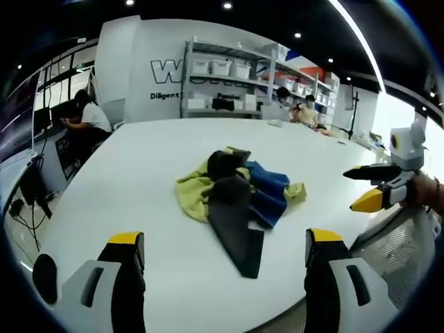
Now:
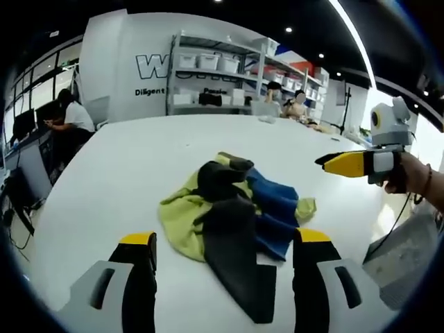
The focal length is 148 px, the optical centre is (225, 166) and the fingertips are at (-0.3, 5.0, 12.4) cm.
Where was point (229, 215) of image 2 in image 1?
[228, 189]
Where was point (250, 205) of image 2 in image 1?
[246, 184]
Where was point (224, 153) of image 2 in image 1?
[230, 147]
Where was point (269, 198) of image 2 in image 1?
[263, 180]
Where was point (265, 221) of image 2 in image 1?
[258, 196]
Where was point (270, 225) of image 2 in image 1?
[263, 199]
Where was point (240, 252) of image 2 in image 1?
[235, 218]
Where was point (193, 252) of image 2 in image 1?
[199, 215]
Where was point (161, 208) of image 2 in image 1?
[177, 184]
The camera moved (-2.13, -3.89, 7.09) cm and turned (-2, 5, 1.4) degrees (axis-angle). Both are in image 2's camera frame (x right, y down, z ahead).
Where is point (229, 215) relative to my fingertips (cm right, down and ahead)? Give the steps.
In image 1: (228, 189)
Lens distortion: too large to triangulate
Estimated depth ≈ 20.8 cm
Right of the camera ≈ 0.7 cm
Down from the camera ≈ 7.2 cm
From the fingertips = (right, down, depth) − fingertips = (0.7, 7.2, 20.8) − (-0.3, 5.0, 12.4) = (1.0, 2.2, 8.4) cm
Between the fingers? no
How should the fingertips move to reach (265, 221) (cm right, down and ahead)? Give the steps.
In image 1: (258, 196)
Lens distortion: too large to triangulate
Estimated depth ≈ 20.8 cm
Right of the camera ≈ 6.1 cm
Down from the camera ≈ 8.4 cm
From the fingertips = (right, down, depth) − fingertips = (6.1, 8.4, 20.8) − (-0.3, 5.0, 12.4) = (6.4, 3.4, 8.4) cm
Between the fingers? no
